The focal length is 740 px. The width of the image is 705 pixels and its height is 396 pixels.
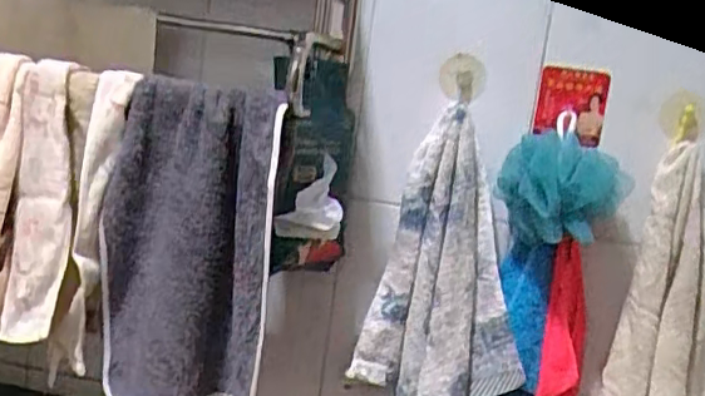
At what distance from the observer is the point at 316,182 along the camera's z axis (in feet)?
2.484

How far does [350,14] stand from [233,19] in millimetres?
138

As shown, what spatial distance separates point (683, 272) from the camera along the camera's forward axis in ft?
2.580

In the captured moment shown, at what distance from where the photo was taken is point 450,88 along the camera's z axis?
0.822m

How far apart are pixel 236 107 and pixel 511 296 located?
1.233 feet

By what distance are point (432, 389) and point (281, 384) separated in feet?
0.753

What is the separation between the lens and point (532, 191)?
0.753 m

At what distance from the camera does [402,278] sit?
81.6 cm

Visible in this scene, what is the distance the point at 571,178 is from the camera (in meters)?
0.728

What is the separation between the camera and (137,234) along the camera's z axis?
71.5 centimetres

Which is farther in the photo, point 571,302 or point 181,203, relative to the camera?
point 571,302

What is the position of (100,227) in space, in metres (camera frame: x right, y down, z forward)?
(-0.243, 0.029, 0.711)

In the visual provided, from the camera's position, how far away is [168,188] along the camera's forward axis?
707 mm

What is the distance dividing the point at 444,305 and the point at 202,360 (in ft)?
0.857

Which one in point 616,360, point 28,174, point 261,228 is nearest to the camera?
point 261,228

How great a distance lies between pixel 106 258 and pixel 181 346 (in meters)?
0.114

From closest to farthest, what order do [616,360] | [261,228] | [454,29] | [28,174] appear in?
1. [261,228]
2. [28,174]
3. [616,360]
4. [454,29]

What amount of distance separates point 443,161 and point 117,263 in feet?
1.171

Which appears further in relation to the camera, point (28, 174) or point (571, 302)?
point (571, 302)

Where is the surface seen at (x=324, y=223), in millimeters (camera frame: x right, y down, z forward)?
(-29, 27, 762)

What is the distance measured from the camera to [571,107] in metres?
0.835

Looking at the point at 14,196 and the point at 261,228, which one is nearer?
the point at 261,228

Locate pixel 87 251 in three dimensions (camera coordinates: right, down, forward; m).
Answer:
(-0.260, 0.052, 0.720)
